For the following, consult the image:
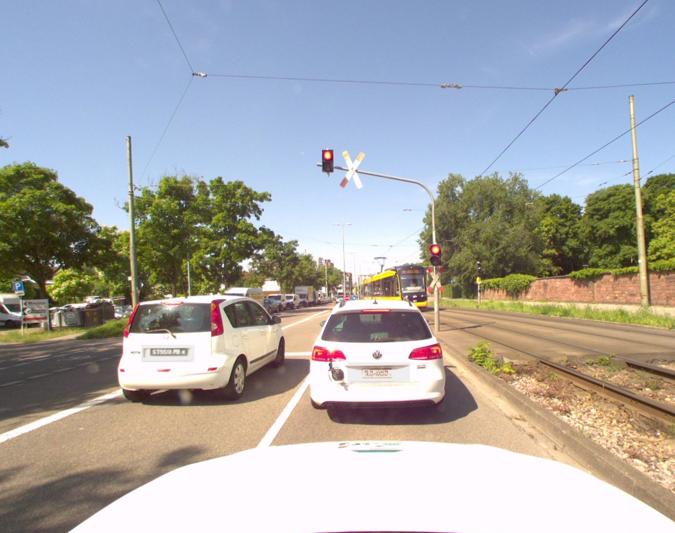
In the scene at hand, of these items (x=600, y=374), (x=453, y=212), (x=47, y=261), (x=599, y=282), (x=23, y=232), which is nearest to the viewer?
(x=600, y=374)

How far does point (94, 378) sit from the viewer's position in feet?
26.1

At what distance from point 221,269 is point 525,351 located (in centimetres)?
3263

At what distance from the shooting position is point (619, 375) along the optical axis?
6410 millimetres

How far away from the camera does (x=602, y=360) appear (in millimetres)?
7258

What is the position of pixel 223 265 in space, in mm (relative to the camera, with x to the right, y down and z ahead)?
(-10484, 14, 37994)

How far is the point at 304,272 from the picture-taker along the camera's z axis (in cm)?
6516

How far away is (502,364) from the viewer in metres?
7.00

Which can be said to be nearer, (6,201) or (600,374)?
(600,374)

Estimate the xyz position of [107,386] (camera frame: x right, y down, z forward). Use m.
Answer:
(-4.01, 2.11, 7.15)

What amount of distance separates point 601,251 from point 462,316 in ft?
231

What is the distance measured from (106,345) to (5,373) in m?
5.56

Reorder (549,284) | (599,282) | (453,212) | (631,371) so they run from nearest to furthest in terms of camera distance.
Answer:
(631,371), (599,282), (549,284), (453,212)

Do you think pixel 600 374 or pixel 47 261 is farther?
pixel 47 261

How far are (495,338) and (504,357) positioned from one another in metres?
3.15

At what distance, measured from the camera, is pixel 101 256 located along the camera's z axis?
95.8 feet

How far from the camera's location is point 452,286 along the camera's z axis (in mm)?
58513

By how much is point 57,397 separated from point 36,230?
762 inches

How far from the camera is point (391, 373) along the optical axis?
4.67 metres

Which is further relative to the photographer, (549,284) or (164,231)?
(549,284)

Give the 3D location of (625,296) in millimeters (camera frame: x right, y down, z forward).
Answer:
(16576, 1713, 21420)

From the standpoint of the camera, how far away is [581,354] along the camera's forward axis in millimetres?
7552

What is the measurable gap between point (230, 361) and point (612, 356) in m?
7.04
